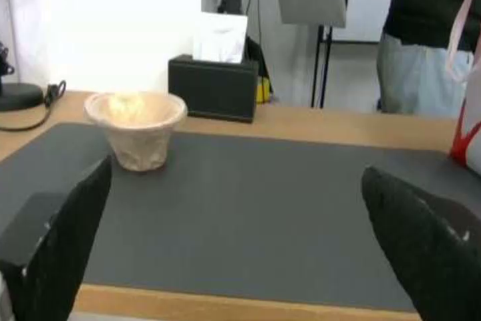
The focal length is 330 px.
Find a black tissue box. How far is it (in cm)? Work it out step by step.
Location: (216, 90)
Edge pixels: (168, 84), (256, 92)
Apparent span = √((256 - 168)² + (92 - 84)²) = 88 px
True span ≈ 19.7 cm
Depth = focal length × true span / apparent span = 330 × 19.7 / 88 = 73.9 cm
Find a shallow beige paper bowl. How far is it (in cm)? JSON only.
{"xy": [143, 112], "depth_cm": 57.5}
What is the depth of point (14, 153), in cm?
51.7
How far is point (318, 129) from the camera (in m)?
0.71
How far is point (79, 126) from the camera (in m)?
0.65
